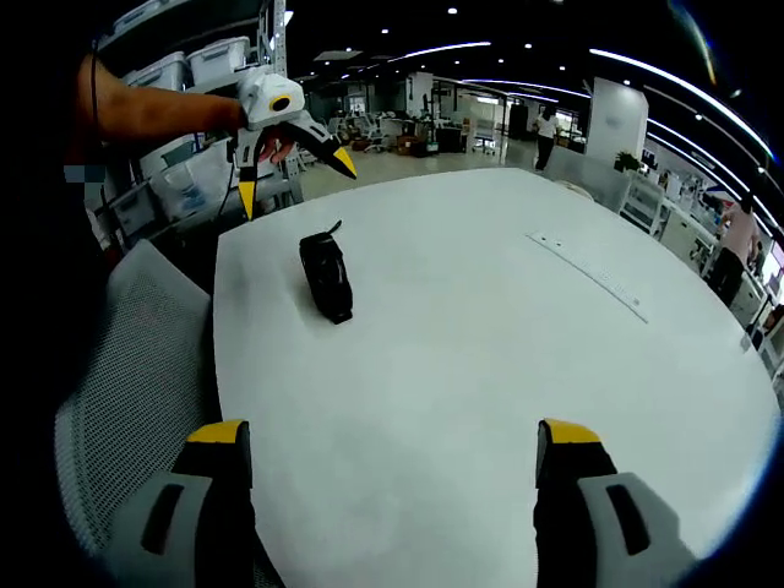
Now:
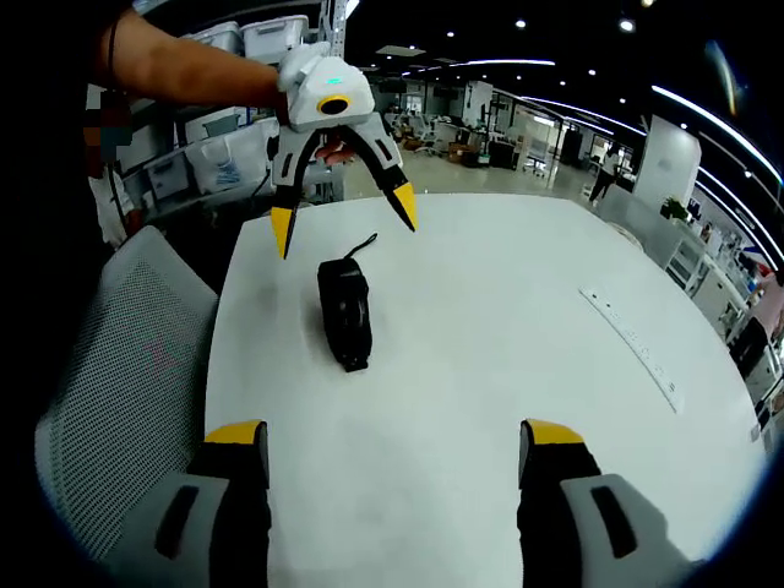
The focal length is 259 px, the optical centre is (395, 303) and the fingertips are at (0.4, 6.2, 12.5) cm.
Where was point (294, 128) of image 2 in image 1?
[250, 127]
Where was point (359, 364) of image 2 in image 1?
[344, 316]
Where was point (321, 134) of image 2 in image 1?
[271, 135]
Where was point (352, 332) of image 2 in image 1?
[334, 288]
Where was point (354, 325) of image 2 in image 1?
[335, 281]
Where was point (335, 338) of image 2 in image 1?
[321, 297]
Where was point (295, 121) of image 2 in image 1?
[253, 120]
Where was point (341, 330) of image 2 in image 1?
[324, 288]
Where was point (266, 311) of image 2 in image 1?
[256, 296]
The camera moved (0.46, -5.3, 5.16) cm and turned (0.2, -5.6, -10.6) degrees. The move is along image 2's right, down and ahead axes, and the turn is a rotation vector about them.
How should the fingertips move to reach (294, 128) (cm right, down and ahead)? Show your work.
Match in image 1: (250, 127)
Lens distortion: too large to triangulate
Depth ≈ 18.9 cm
Right of the camera ≈ -9.5 cm
Down from the camera ≈ -16.5 cm
From the fingertips = (right, down, depth) - fingertips = (-9.5, -16.5, 18.9) - (0.4, 6.2, 12.5) = (-9.9, -22.7, 6.4) cm
Is that point where the fingertips would close? no
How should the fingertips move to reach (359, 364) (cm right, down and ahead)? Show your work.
Match in image 1: (344, 316)
Lens distortion: small
With the camera's turn undone = (344, 316) rotated by (-0.2, 5.6, 10.6) degrees = (368, 310)
Disparity in y = 310 - 364 = -54 px
Pixels from centre = 310 - 303 = 7 px
Depth = (focal length · move down - pixels from centre · move ahead) / disparity = (259 · (-5.3) - 7 · 5.16) / (-54) = (-1372.7 - 36.12) / (-54) = -1408.82 / (-54) = 26.1 cm
Right of the camera ≈ -3.8 cm
Down from the camera ≈ 6.3 cm
From the fingertips = (right, down, depth) - fingertips = (-3.8, 6.3, 26.1) - (0.4, 6.2, 12.5) = (-4.2, 0.1, 13.6) cm
Is that point where the fingertips would close? no
